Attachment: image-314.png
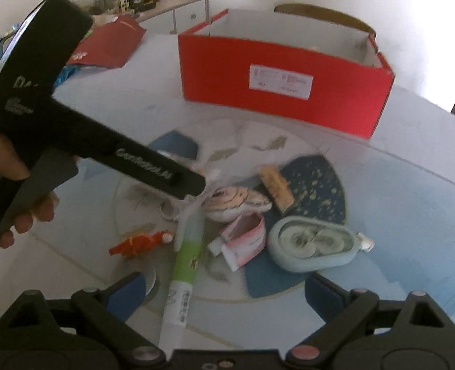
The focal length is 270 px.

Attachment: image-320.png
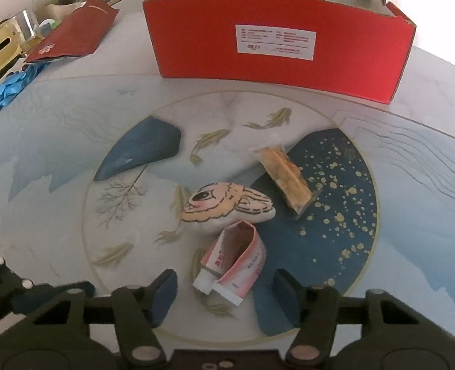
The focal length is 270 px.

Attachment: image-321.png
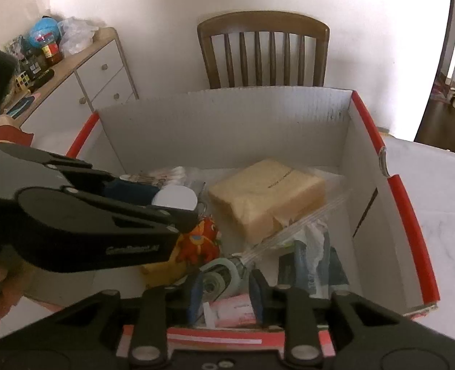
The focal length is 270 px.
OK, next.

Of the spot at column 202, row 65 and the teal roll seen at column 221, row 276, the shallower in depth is the teal roll seen at column 221, row 276.
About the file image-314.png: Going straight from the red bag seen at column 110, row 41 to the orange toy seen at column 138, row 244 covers 21.3 inches.
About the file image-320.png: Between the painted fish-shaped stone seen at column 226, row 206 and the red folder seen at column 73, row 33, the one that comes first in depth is the painted fish-shaped stone.
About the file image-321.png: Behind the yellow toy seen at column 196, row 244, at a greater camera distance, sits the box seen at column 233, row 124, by 2.3 inches.
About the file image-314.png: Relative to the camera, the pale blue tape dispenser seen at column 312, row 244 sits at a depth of 8.3 inches.
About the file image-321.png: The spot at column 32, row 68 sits 27.6 inches from the camera.
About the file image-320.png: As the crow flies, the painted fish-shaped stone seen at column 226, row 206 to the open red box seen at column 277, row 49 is 7.2 inches.
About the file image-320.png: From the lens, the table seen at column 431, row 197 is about 7.3 inches away.
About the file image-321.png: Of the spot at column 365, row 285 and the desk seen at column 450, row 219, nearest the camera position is the spot at column 365, row 285.
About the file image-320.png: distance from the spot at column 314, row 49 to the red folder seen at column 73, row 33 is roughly 18.7 inches
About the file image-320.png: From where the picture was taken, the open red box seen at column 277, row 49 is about 9.6 inches away.
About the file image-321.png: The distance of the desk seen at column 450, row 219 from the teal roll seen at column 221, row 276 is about 10.8 inches.
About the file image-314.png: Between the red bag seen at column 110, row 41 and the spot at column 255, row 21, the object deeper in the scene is the red bag seen at column 110, row 41.
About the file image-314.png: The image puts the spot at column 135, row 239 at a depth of 8.1 inches.
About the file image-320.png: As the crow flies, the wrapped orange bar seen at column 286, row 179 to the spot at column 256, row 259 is 2.5 inches.
